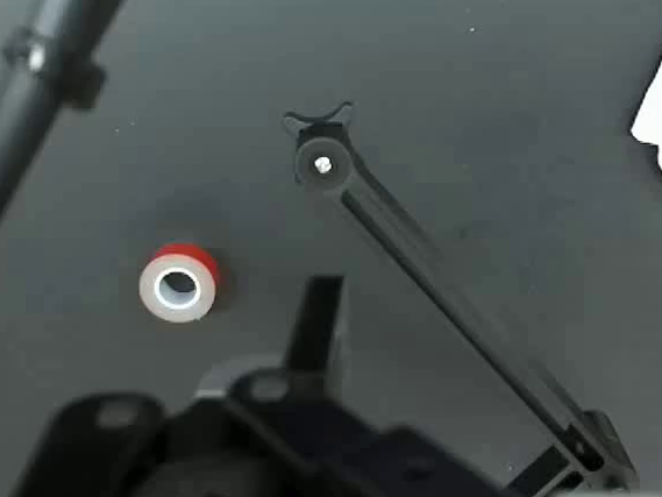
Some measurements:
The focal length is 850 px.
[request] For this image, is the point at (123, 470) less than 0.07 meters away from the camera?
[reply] no
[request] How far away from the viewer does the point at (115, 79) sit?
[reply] around 0.584 meters
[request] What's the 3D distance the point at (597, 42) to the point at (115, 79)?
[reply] around 0.329 meters
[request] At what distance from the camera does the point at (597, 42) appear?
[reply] around 0.572 meters
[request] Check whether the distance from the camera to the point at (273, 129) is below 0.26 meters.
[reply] no
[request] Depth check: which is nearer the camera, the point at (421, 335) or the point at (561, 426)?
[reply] the point at (561, 426)
